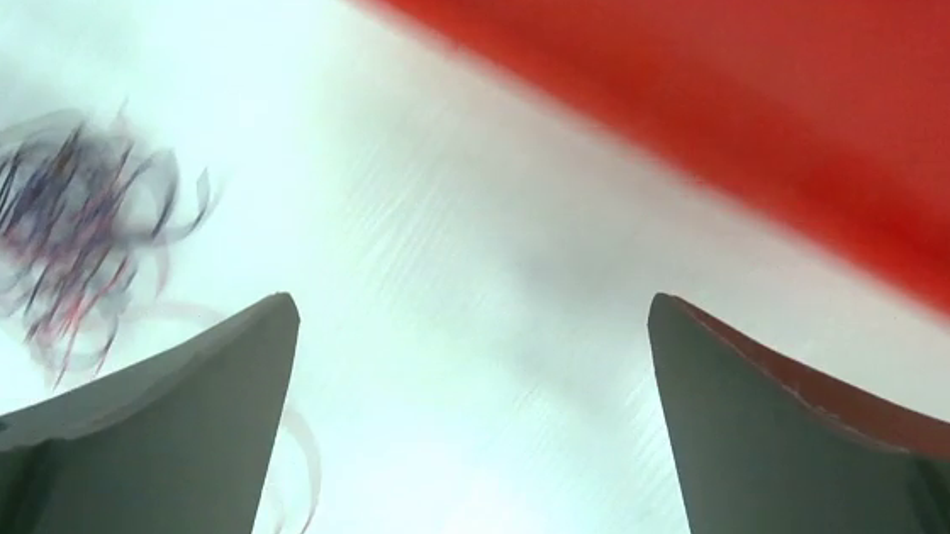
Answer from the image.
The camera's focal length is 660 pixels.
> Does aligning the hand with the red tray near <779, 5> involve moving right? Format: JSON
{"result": true}
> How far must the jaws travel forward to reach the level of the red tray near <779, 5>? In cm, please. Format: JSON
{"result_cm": 22.8}
